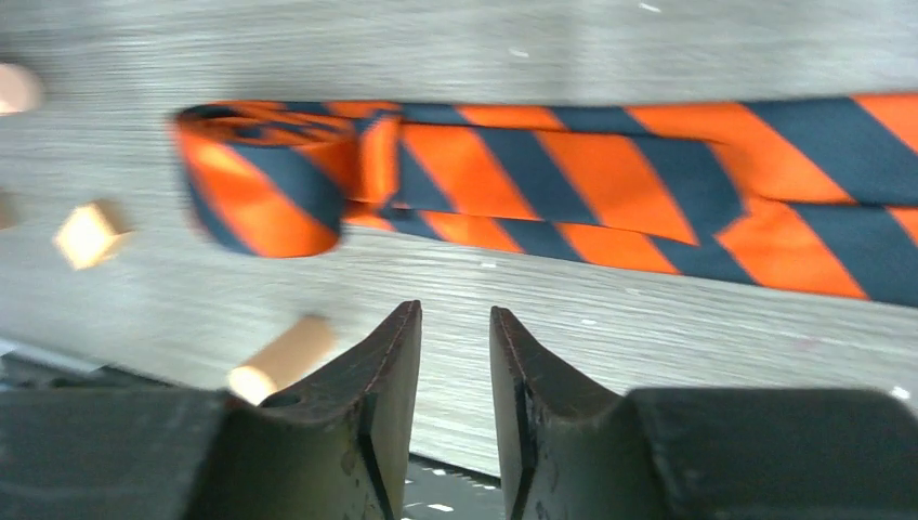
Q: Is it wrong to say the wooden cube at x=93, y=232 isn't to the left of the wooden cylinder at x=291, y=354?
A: yes
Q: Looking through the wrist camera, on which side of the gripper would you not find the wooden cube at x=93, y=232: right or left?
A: right
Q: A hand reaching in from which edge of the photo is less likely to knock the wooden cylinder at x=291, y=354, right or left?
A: right
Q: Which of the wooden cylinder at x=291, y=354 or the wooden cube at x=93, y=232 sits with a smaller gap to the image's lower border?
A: the wooden cylinder
